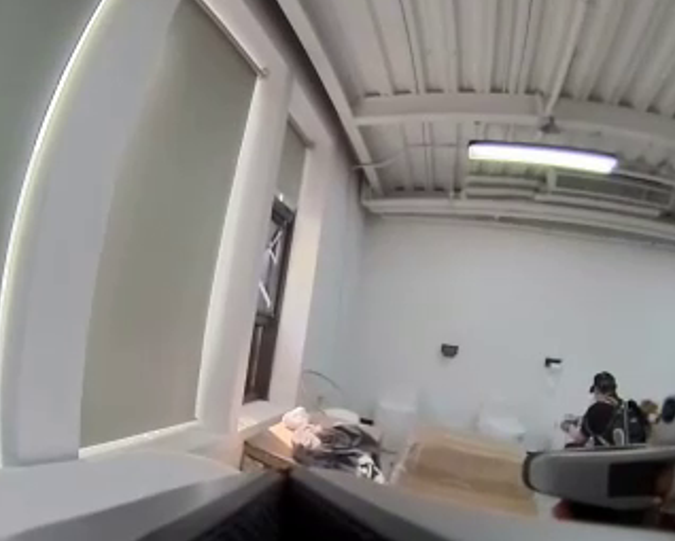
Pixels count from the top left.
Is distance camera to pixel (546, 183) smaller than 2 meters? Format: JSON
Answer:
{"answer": false}
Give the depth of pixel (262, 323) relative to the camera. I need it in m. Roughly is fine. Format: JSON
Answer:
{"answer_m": 2.26}
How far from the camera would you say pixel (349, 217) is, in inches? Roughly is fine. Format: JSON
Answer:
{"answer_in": 122}
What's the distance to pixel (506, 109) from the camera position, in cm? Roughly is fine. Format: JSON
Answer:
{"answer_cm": 208}
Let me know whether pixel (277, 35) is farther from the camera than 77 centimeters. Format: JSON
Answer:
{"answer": true}
